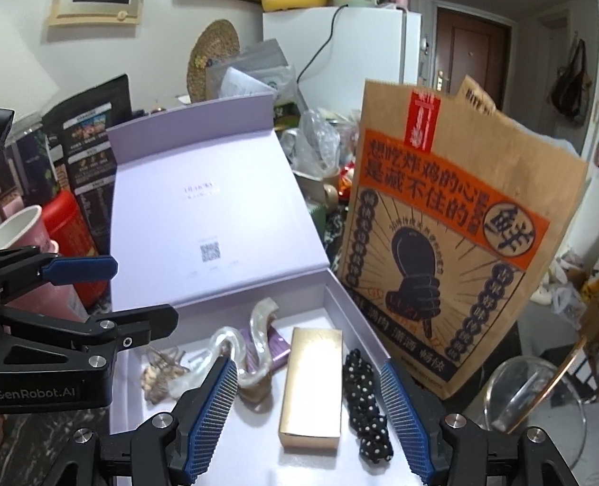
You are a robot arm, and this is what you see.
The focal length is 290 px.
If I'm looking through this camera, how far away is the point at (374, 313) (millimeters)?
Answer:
255
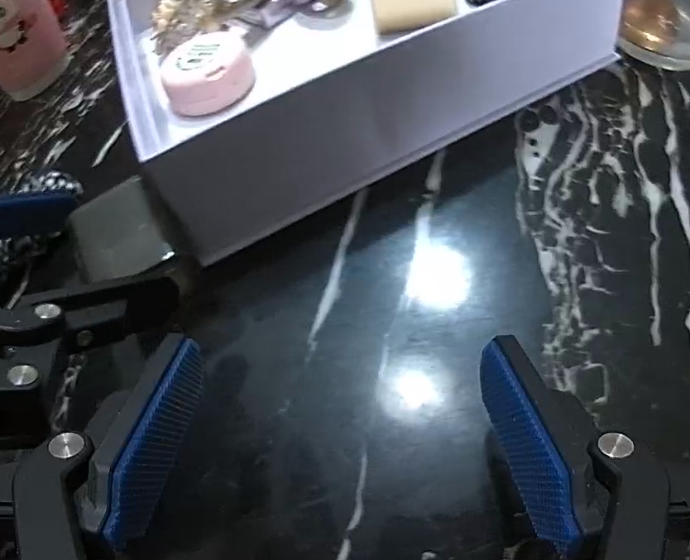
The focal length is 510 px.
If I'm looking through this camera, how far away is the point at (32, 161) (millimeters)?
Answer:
264
